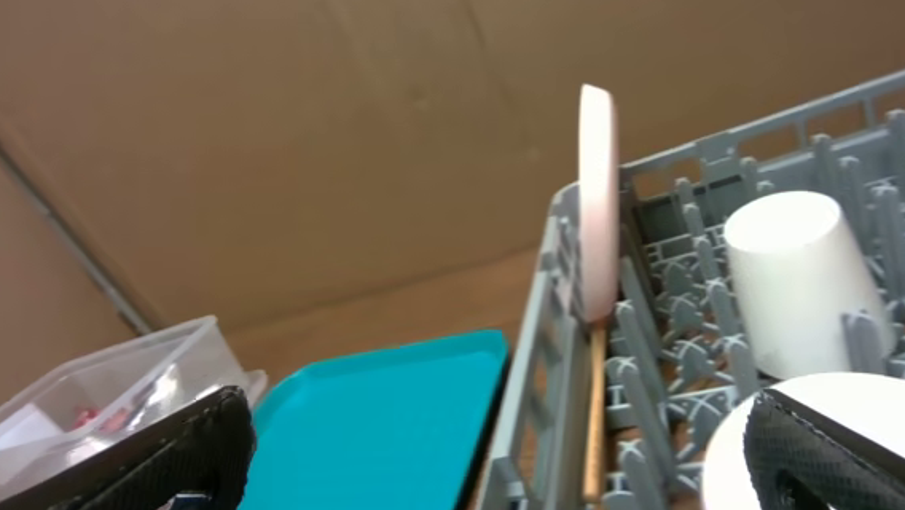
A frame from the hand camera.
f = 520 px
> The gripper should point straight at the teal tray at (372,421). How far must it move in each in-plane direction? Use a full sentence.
To aim the arm at the teal tray, jog it 11.7 cm left and 28.8 cm down.
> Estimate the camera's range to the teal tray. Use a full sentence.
As far as I can tell, the teal tray is 47.2 cm from the camera.
